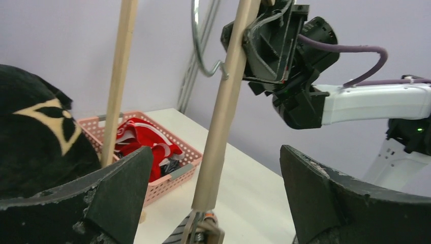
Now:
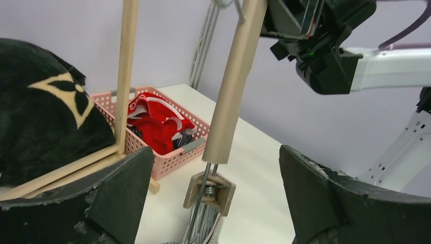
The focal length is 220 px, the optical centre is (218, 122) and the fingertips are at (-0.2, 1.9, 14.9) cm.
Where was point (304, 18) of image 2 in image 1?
[278, 67]
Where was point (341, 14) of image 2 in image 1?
[310, 59]
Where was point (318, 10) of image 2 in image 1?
[290, 59]
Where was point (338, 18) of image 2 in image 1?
[307, 62]
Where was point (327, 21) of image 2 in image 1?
[298, 63]
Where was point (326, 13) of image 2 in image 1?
[297, 57]
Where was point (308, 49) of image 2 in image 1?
[282, 87]
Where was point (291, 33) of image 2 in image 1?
[267, 79]
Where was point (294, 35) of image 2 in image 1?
[270, 80]
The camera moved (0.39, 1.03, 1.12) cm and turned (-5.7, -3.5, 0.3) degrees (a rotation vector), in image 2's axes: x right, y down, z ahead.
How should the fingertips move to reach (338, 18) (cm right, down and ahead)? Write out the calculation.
Same point in image 1: (307, 62)
Lens distortion: too large to triangulate
Estimated depth ≈ 27.4 cm
Right of the camera ≈ 15.0 cm
Down from the camera ≈ -13.2 cm
Offset = (right, down, depth) − fingertips = (15.0, -13.2, 27.4) − (-0.2, 1.9, 14.9) = (15.2, -15.1, 12.5) cm
Is that point where the fingertips would close? no
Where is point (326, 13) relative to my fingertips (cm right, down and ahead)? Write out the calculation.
Same point in image 1: (297, 57)
Lens distortion: too large to triangulate
Estimated depth ≈ 27.9 cm
Right of the camera ≈ 13.7 cm
Down from the camera ≈ -14.0 cm
Offset = (right, down, depth) − fingertips = (13.7, -14.0, 27.9) − (-0.2, 1.9, 14.9) = (13.9, -15.9, 13.0) cm
Is that point where the fingertips would close? no
